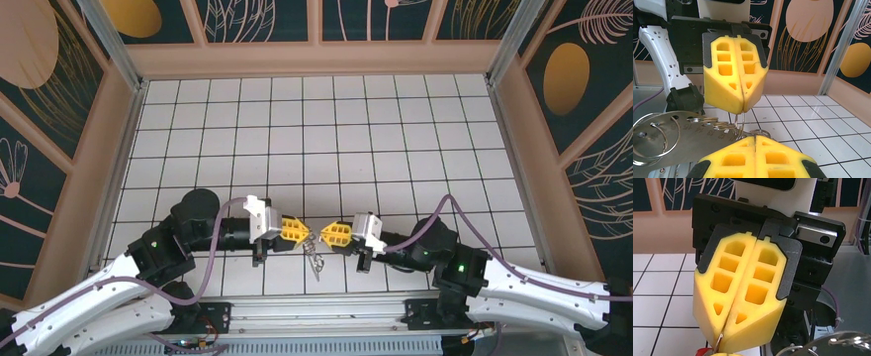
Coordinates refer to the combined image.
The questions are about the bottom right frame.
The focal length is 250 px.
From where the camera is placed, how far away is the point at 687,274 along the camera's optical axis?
0.635 m

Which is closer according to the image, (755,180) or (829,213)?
(755,180)

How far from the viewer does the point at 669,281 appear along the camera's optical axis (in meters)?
0.605

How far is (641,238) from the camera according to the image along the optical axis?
2.480ft

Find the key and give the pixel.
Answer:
(703, 351)

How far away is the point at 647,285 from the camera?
0.590m

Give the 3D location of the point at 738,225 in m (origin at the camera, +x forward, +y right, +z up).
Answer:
(0.152, -0.009, 0.025)

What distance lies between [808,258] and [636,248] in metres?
0.733

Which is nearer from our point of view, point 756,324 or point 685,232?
point 756,324

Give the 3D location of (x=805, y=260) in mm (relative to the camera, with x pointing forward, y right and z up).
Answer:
(172, 36, 4)

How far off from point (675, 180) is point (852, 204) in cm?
49.9

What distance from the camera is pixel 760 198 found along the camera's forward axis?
170 mm

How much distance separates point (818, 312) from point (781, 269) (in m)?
0.425

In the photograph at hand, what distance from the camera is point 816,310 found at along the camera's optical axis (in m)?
0.535

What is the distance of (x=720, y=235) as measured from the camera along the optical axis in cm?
14.4

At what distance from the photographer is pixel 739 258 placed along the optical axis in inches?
5.35

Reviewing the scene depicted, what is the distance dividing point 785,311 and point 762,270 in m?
0.349

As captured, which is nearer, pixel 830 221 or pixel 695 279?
pixel 695 279
